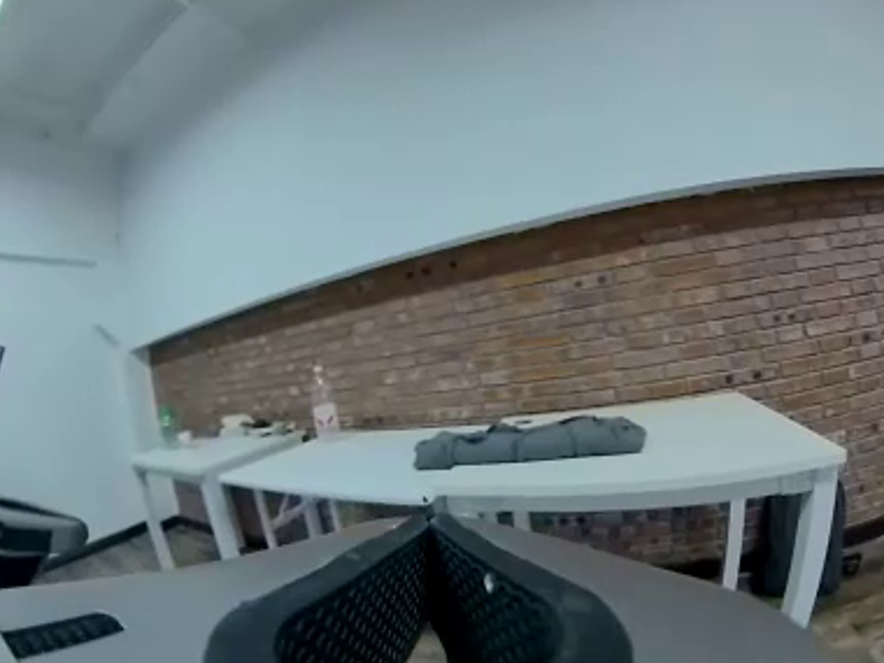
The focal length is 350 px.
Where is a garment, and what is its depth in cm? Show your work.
Location: (529, 438)
Edge pixels: (413, 451), (645, 431)
Size in the image = √((645 − 413)² + (451 − 431)²) = 233 px
Physical size ≈ 54.7 cm
Distance = focal length × physical size ÷ size in the image = 350 × 54.7 ÷ 233 = 82.2 cm
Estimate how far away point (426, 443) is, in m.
0.878
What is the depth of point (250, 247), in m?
1.615
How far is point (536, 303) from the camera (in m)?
1.243
